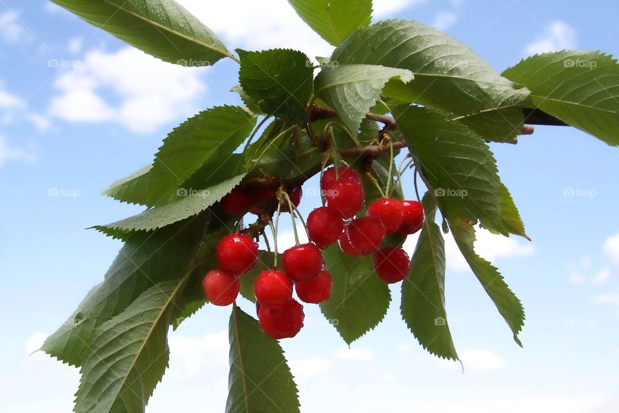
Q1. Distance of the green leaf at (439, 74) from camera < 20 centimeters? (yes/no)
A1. No

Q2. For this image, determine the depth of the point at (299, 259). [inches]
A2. About 15.8 inches.

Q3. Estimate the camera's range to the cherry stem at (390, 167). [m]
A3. The depth is 0.424 meters.

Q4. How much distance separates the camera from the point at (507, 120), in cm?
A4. Roughly 43.9 centimeters.

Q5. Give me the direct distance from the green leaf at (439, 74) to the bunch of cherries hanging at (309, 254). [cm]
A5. That's roughly 10.5 centimeters.

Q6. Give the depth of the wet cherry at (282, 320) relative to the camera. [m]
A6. It's roughly 0.414 meters from the lens.

